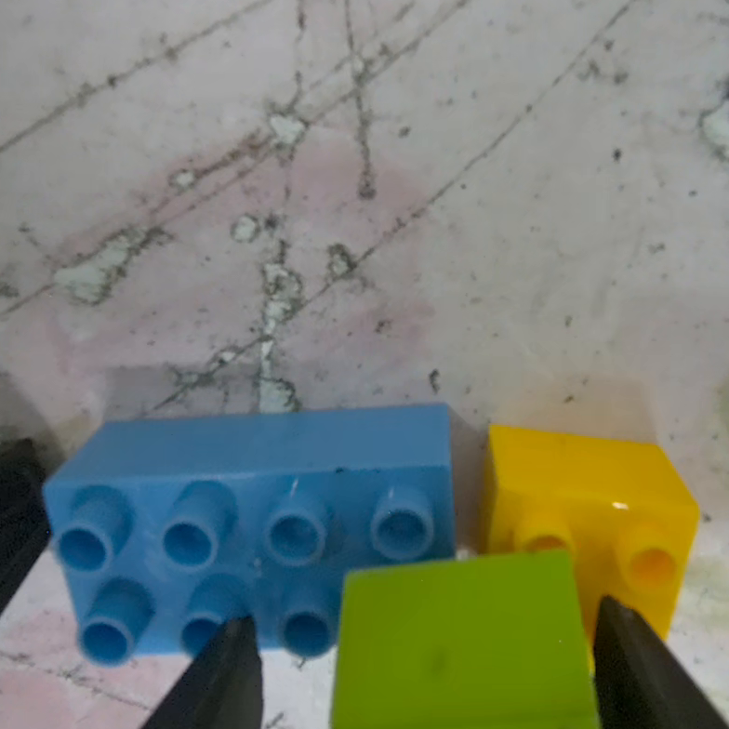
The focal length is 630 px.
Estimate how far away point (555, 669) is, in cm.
8.3
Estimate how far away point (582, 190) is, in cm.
10.3
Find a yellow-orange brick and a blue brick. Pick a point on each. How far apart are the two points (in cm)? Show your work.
Yellow-orange brick: at (590, 496), depth ≈ 9.7 cm
Blue brick: at (212, 519), depth ≈ 9.4 cm
Offset in the image plane ≈ 5.8 cm
Depth offset = 9.7 - 9.4 = 0.3 cm
Distance = sqrt(offset in the image plane^2 + depth offset^2) = sqrt(5.8^2 + 0.3^2) = 5.8 cm
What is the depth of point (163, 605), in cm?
10.1
